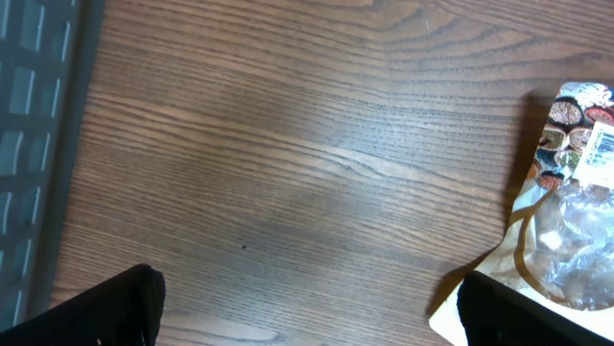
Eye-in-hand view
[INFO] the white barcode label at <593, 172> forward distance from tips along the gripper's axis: 0.114 metres.
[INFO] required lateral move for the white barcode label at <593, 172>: Right.
